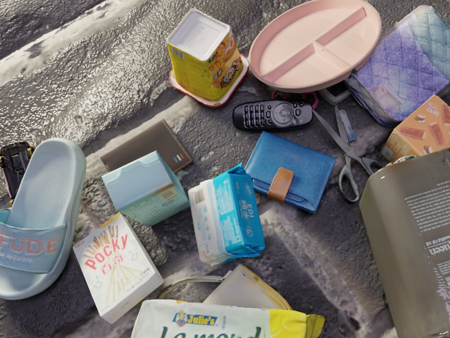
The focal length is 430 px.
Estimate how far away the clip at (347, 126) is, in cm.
72.8
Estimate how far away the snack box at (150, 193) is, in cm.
60.3
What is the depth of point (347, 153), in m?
0.690
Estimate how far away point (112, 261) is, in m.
0.593
